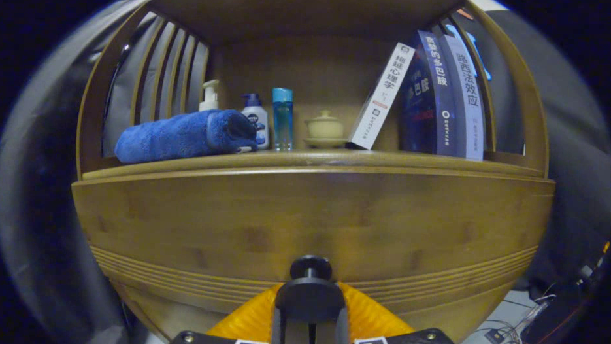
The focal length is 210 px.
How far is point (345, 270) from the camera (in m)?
0.13
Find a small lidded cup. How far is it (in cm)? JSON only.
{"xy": [325, 129], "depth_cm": 35.6}
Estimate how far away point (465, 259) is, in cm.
13.5
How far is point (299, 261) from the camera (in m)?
0.13
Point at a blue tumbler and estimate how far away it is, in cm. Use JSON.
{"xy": [282, 118], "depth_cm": 37.2}
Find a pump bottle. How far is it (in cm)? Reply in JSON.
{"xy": [209, 95], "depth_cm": 35.6}
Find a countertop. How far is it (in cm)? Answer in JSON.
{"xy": [313, 162], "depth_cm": 12.2}
